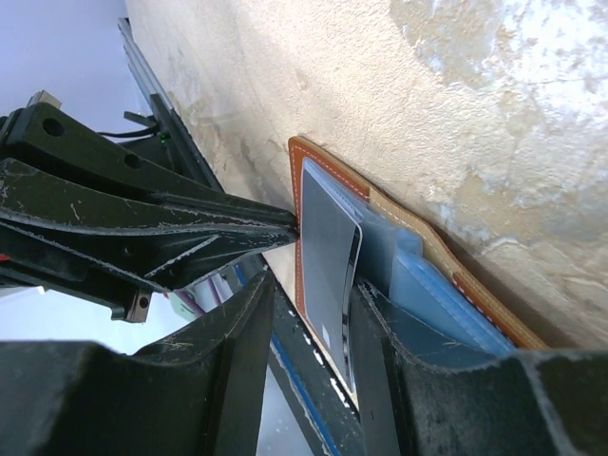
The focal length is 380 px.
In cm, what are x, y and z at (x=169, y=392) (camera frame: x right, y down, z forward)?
(-1.9, 2.1, 4.9)

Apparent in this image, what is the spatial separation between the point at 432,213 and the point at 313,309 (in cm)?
10.1

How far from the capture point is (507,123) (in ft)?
0.253

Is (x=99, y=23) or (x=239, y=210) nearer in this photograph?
(x=239, y=210)

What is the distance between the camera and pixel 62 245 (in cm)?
15.3

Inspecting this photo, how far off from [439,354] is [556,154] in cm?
4.4

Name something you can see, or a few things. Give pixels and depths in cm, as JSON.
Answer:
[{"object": "blue pockets", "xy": [428, 285], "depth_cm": 10.2}, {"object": "dark card", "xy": [323, 247], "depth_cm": 15.8}]

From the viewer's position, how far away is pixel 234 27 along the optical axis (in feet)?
0.616

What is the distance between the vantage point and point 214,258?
0.201 meters

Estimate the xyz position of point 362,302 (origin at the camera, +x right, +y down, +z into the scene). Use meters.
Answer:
(0.015, 0.020, 0.107)

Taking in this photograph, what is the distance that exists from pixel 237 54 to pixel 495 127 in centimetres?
15.5

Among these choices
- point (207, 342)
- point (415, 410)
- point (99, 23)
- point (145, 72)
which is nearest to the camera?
point (415, 410)

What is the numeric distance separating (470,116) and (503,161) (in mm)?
13

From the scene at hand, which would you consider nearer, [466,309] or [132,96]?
[466,309]

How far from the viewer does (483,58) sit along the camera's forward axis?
0.077m

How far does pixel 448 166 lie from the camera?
94mm

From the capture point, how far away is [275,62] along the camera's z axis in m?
0.160

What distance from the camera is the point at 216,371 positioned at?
0.208ft
